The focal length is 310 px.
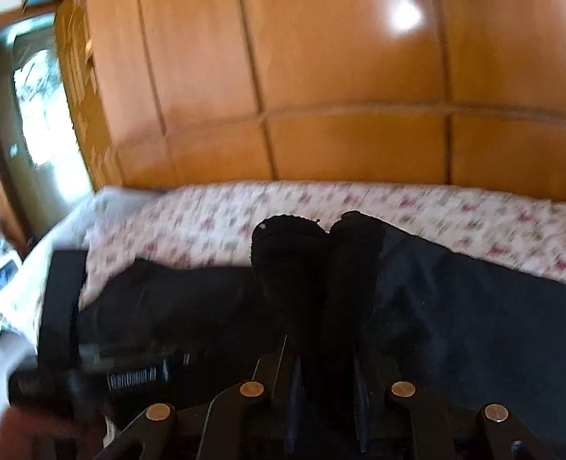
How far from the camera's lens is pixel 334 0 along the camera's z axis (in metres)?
0.45

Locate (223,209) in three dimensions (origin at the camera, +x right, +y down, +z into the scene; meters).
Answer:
(-0.121, -0.041, 0.612)

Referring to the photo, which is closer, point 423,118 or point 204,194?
point 423,118

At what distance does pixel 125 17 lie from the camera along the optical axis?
0.72 metres

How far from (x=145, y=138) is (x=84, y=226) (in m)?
0.36

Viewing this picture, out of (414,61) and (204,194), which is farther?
(204,194)

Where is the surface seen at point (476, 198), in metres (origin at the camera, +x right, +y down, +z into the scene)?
(0.314, -0.056, 0.428)

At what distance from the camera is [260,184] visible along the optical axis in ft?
2.26

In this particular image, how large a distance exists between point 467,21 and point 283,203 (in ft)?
1.55

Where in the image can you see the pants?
(317, 259)

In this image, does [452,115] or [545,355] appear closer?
[545,355]

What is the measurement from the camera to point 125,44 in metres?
0.78

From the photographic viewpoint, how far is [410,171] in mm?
543

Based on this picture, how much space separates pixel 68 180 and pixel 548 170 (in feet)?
12.41

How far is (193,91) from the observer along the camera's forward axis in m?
0.73

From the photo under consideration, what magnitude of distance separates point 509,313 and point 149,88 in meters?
1.00

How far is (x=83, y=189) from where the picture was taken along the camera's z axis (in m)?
2.52

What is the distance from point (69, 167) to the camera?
265.3cm
